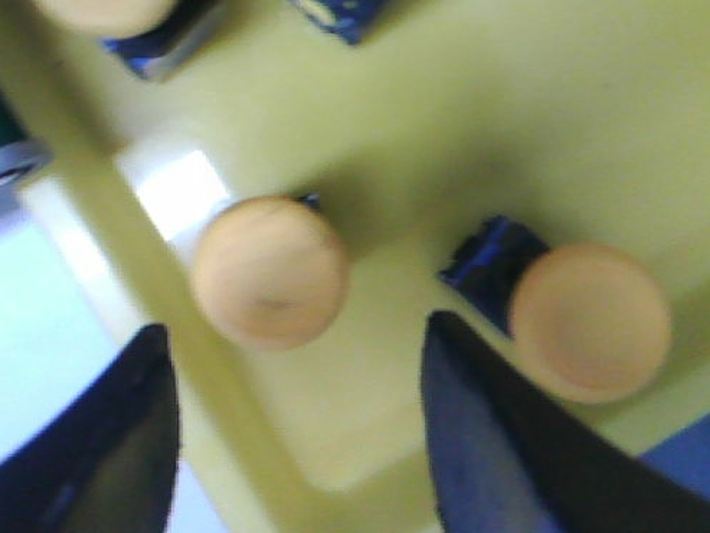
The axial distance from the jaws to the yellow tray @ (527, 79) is fifteen centimetres.
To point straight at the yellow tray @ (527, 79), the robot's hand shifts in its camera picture up.
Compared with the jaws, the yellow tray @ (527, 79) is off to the right.
